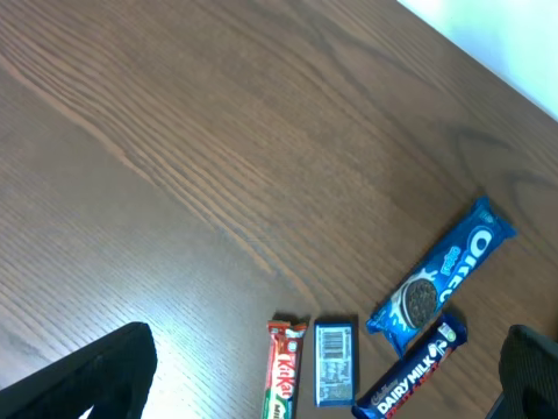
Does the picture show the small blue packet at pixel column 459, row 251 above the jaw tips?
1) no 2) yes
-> 2) yes
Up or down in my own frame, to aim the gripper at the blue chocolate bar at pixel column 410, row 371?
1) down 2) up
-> 1) down
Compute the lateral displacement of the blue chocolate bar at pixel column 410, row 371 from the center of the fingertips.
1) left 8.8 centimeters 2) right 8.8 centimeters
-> 2) right 8.8 centimeters
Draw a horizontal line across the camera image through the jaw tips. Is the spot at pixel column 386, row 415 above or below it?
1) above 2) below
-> 2) below
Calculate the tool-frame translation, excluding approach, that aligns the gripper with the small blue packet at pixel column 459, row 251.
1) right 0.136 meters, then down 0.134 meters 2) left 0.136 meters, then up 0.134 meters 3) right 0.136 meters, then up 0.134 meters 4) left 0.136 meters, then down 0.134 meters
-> 1) right 0.136 meters, then down 0.134 meters
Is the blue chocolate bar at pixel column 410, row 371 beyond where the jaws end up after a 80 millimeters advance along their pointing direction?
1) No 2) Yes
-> 2) Yes
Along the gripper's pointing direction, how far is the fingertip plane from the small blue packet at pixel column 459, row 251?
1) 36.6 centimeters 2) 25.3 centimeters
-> 2) 25.3 centimeters
